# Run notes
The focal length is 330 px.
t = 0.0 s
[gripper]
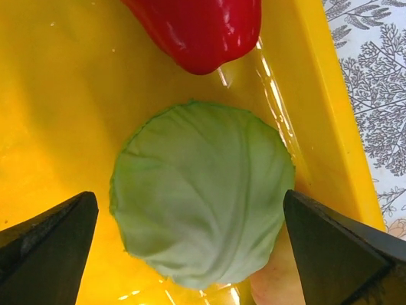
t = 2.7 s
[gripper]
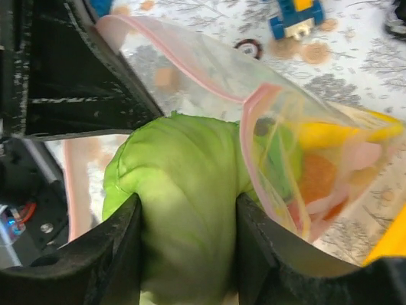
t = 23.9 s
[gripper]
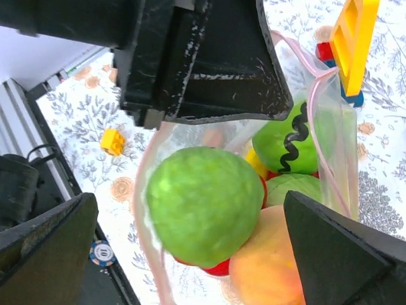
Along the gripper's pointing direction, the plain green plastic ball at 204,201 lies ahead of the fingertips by 1.1 cm.
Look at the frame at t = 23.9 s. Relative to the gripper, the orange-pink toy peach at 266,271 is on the right.
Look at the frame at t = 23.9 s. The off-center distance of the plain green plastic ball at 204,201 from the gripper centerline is 0.8 cm right.
